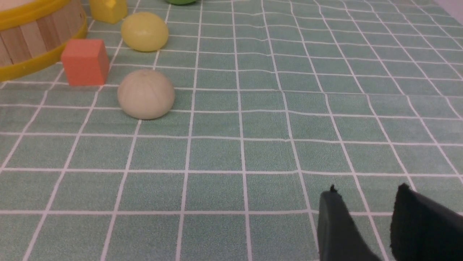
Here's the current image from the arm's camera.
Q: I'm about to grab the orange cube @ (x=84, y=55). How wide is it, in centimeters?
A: 4.8
